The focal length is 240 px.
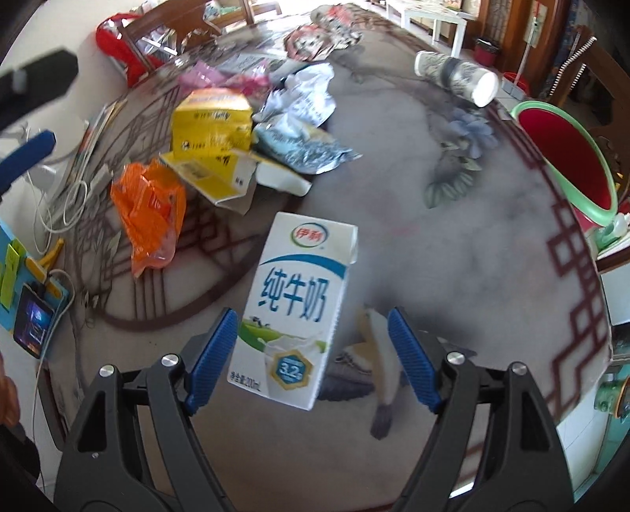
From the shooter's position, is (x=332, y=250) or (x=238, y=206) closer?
(x=332, y=250)

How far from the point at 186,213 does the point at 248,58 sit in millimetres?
226

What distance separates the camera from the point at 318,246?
0.453 feet

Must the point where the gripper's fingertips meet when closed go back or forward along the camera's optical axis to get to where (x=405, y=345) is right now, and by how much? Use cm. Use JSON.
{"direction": "back", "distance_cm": 4.0}

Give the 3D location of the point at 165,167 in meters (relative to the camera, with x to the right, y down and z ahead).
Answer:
(-0.140, -0.075, 0.192)

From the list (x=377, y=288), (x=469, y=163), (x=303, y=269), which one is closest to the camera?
(x=303, y=269)

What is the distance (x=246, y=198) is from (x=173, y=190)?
0.061 meters

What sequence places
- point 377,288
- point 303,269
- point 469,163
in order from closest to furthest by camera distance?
point 303,269 → point 377,288 → point 469,163

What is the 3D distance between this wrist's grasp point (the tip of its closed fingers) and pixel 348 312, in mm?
39

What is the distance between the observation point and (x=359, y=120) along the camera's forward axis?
0.713ft

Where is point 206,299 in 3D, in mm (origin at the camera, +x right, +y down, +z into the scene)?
(-86, 42, 180)

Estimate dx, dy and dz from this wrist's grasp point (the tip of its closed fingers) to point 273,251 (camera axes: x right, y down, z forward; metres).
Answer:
(-0.024, -0.034, 0.012)

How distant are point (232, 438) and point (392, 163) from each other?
264 mm

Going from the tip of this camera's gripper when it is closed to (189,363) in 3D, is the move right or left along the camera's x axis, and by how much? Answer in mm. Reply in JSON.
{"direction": "left", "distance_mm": 45}

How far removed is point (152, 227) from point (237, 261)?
8.9 cm

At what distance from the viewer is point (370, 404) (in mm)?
136

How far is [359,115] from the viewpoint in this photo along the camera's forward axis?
0.720ft

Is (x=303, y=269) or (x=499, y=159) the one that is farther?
(x=499, y=159)

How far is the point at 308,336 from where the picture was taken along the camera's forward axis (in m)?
0.122

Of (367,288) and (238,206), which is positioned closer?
(367,288)

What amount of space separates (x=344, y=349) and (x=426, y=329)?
2.28 inches

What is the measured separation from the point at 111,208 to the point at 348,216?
0.313 m

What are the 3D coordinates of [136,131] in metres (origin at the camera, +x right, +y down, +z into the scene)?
(-0.308, -0.201, 0.304)

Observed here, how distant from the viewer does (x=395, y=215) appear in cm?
17.8

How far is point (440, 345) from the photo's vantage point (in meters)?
0.079

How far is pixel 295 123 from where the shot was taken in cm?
17.0

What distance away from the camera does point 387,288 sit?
0.161 m
